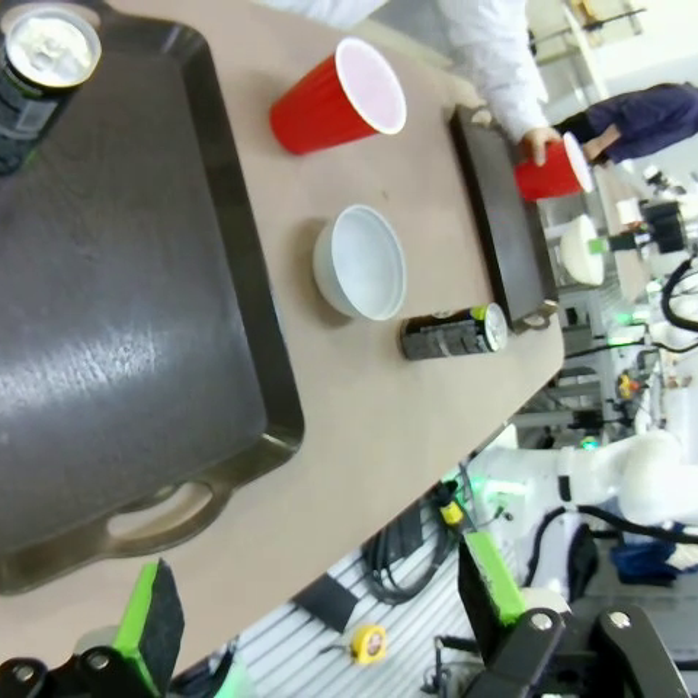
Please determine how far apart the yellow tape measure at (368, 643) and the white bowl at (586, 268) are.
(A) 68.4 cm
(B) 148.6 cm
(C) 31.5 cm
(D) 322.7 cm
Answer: (A)
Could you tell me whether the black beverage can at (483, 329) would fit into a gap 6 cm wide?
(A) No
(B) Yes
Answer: (B)
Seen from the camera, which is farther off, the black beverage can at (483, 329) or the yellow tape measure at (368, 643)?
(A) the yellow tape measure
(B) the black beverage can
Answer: (A)
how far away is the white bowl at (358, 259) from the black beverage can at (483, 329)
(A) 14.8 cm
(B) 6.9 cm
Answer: (A)
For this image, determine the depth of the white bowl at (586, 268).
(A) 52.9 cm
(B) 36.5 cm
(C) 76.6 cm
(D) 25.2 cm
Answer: (C)
